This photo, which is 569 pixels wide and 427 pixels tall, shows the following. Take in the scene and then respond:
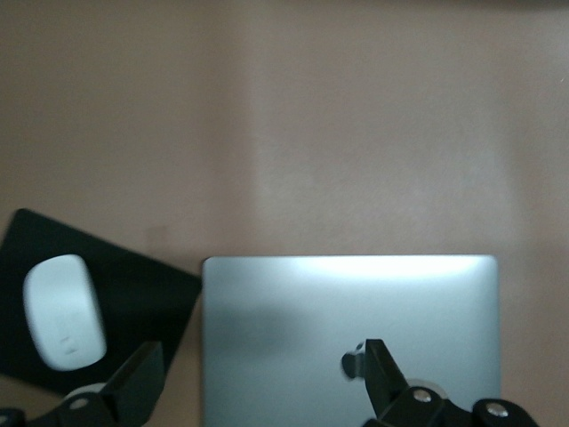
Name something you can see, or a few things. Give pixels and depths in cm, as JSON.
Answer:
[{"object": "white mouse", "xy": [63, 310], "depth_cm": 32.6}]

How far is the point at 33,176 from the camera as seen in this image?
0.352m

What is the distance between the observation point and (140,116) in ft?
1.175

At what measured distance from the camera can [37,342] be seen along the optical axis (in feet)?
1.135

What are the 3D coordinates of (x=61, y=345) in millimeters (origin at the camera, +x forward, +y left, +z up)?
(326, 215, -123)

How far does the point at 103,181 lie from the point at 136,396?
0.286 metres

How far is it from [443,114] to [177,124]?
28.4cm

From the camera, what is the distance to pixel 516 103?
0.372m

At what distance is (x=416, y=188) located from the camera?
36.6cm

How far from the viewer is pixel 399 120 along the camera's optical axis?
367mm

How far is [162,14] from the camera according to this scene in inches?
14.29

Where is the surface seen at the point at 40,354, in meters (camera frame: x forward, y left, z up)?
(0.346, 0.250, -0.139)

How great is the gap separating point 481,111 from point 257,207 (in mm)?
264

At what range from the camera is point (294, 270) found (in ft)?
1.151

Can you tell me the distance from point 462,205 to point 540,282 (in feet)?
0.384

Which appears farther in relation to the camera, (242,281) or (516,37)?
(516,37)
